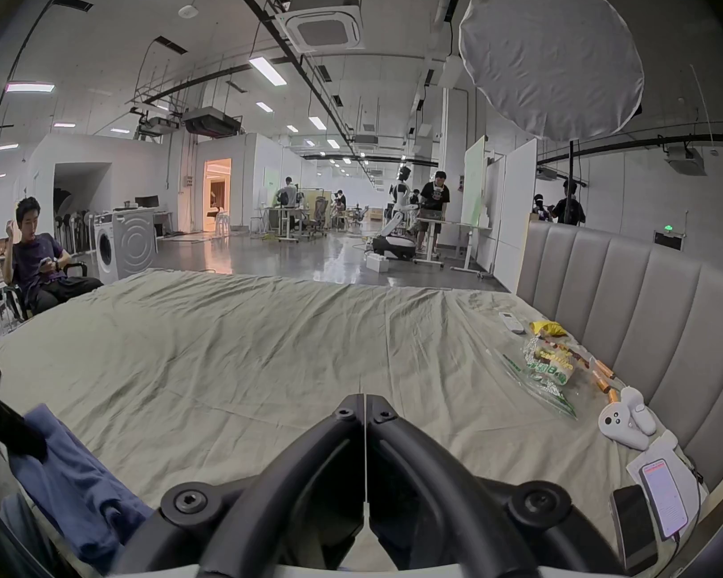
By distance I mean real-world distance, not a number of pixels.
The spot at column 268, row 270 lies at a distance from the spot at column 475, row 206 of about 3.25 m.
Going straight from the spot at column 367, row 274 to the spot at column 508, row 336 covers 2.61 m.
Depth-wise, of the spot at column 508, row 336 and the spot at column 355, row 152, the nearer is the spot at column 508, row 336.
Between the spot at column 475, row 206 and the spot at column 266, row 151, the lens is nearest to the spot at column 475, row 206.
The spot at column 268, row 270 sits 3.29 m from the camera.
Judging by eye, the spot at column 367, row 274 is 3.21 m from the camera.
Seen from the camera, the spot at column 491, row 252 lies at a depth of 3.38 m.
